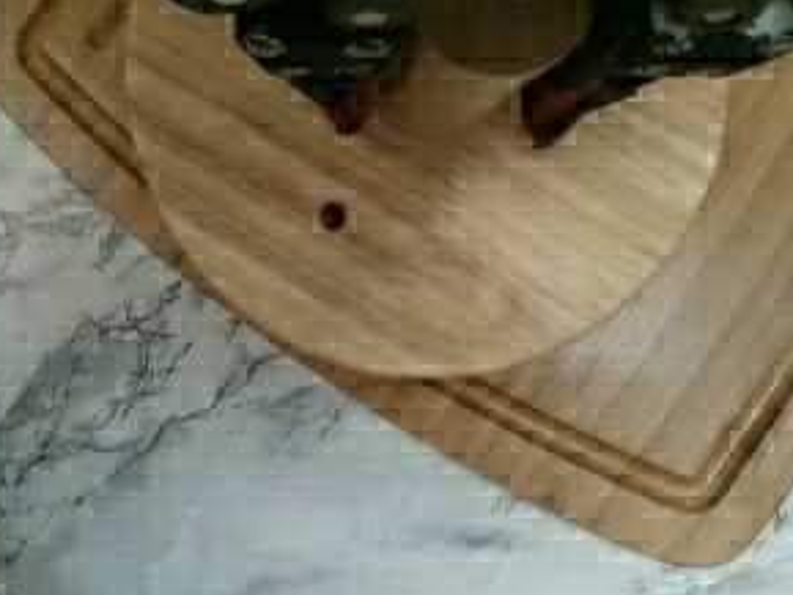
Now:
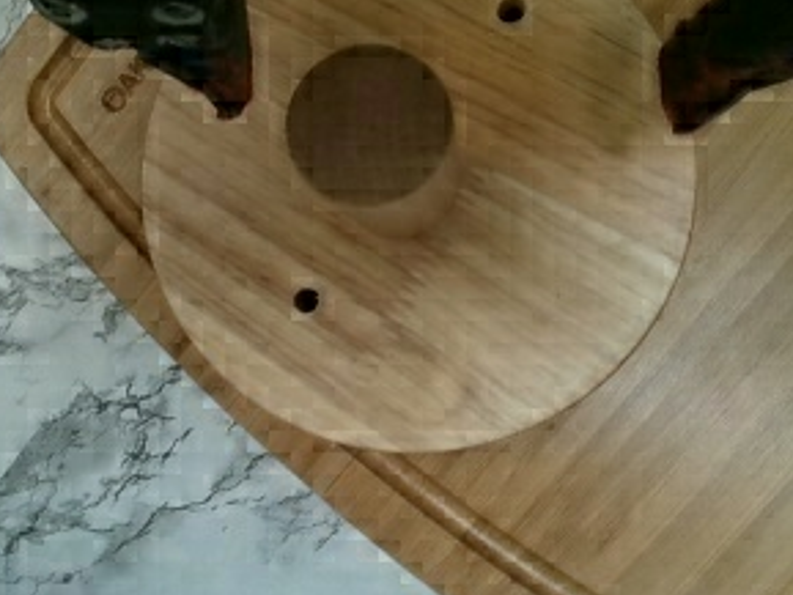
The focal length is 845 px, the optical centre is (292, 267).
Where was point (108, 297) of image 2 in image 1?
[102, 228]
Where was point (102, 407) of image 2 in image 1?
[104, 332]
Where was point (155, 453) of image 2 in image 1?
[158, 370]
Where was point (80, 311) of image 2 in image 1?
[76, 245]
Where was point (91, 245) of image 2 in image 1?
[87, 171]
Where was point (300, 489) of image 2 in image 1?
[301, 385]
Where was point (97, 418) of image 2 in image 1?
[100, 343]
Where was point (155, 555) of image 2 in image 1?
[166, 465]
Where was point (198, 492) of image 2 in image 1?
[203, 400]
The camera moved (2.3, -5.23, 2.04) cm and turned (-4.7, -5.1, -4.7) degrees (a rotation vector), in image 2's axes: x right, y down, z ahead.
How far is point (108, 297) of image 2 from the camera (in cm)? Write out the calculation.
Match in image 1: (102, 228)
Lens distortion: small
Without the rotation = (102, 228) rotated by (4.7, 5.1, 4.7) degrees = (185, 147)
Shift in y = 147 − 297 = -150 px
Pixels from centre = 147 − 267 = -120 px
Depth = (focal length × move down − pixels from centre × move ahead) ÷ shift = (845 × (-5.23) − (-120) × 2.04) ÷ (-150) = (-4419.35 − (-244.8)) ÷ (-150) = -4174.55 ÷ (-150) = 27.8 cm
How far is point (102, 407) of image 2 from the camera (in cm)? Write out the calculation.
Match in image 1: (104, 332)
Lens distortion: small
Without the rotation = (104, 332) rotated by (4.7, 5.1, 4.7) degrees = (180, 250)
Shift in y = 250 − 407 = -157 px
Pixels from centre = 250 − 267 = -17 px
Depth = (focal length × move down − pixels from centre × move ahead) ÷ shift = (845 × (-5.23) − (-17) × 2.04) ÷ (-157) = (-4419.35 − (-34.68)) ÷ (-157) = -4384.67 ÷ (-157) = 27.9 cm
